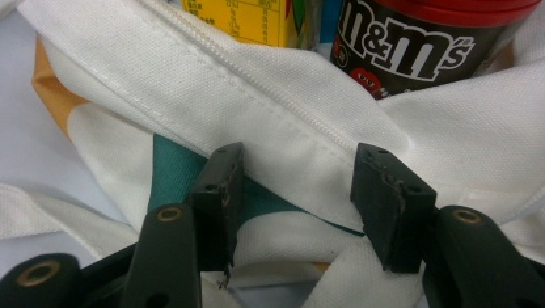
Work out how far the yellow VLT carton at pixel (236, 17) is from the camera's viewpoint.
3.9 inches.
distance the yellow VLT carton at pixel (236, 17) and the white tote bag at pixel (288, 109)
1.5 inches.
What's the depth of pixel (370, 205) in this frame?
3.1 inches.
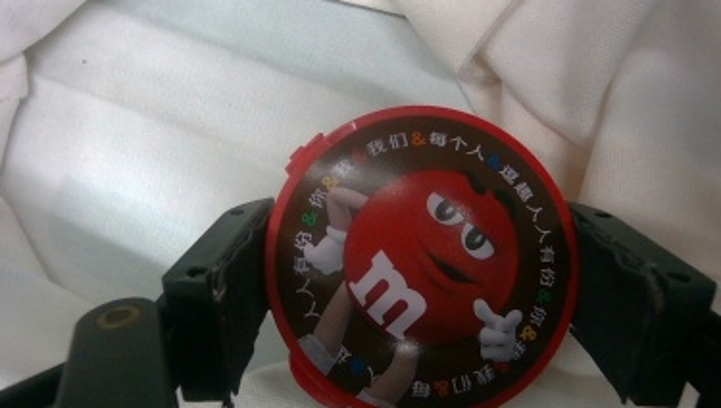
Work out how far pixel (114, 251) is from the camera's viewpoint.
6.0 inches.
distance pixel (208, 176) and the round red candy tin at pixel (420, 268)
4.2 inches.
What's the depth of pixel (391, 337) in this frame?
3.2 inches.
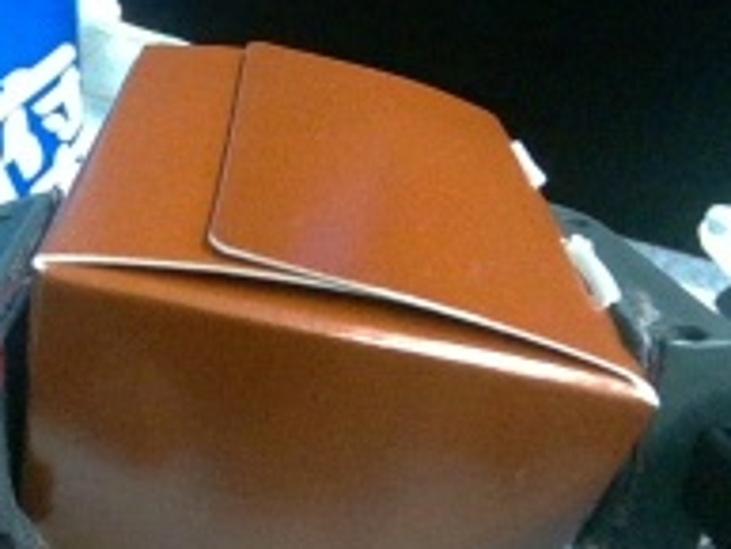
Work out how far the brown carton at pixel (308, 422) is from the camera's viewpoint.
3.0 inches.
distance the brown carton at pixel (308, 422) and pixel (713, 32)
20.2 inches.
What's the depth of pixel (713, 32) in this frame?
20.5 inches.
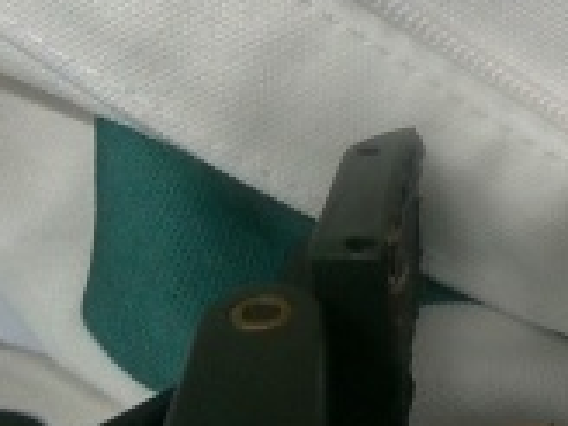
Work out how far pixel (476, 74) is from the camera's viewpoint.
4.0 inches.
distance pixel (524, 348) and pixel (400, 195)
1.5 inches.
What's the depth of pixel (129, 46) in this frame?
4.2 inches.
